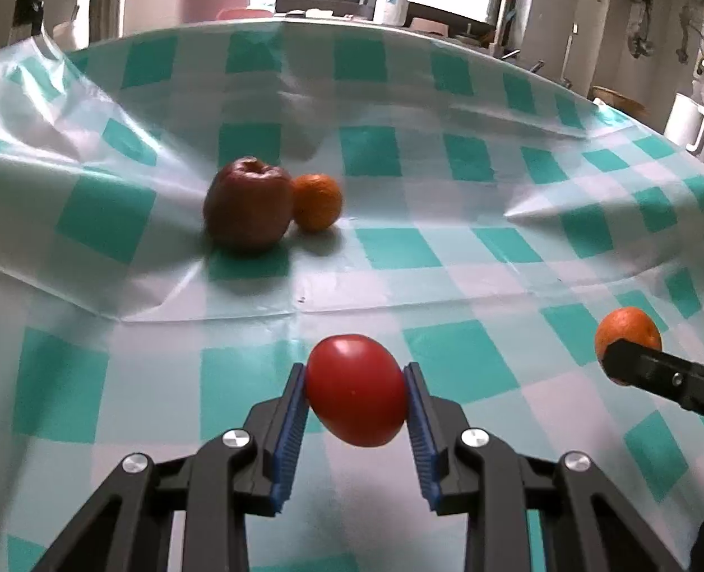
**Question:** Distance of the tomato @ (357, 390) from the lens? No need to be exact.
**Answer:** 102 mm

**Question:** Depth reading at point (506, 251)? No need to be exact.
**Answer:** 284 mm

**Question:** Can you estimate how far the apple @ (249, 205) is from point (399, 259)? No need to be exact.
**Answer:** 115 mm

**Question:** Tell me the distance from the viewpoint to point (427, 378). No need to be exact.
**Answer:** 174 mm

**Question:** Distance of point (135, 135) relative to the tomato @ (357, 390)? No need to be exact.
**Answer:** 278 mm

